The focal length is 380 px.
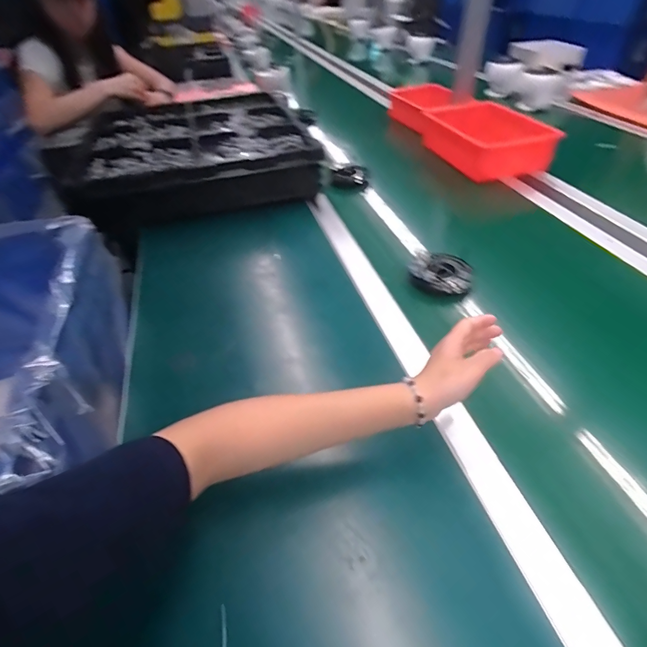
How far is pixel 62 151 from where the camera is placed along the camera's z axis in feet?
4.661

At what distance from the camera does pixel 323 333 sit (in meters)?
0.602

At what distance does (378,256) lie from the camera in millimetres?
904

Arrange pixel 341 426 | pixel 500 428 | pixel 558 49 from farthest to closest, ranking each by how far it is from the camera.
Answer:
pixel 558 49, pixel 500 428, pixel 341 426

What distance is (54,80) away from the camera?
1175 mm

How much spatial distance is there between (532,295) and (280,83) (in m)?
1.230

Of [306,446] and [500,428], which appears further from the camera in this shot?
[500,428]

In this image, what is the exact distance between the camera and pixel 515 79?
1.273 m

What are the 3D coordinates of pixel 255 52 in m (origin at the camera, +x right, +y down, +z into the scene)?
(-0.301, -1.199, 1.698)

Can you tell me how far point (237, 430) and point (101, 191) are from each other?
0.606 m

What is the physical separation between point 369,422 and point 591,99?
1474 mm

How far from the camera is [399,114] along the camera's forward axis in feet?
3.646

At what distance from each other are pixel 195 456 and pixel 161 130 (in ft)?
2.897

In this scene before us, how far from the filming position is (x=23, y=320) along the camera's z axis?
625 mm

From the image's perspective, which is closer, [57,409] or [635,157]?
[57,409]

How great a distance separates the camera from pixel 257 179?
2.551 ft

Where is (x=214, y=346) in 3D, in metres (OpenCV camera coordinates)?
(-0.153, 0.033, 0.541)

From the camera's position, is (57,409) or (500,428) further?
(500,428)

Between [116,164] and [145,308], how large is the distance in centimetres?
35.9

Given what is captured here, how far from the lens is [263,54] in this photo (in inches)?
64.08

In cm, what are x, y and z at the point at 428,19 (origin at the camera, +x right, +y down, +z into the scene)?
(55.8, -161.2, 203.7)

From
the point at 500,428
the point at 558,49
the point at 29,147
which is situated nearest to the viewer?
the point at 500,428

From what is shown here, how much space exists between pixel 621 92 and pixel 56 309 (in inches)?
64.34
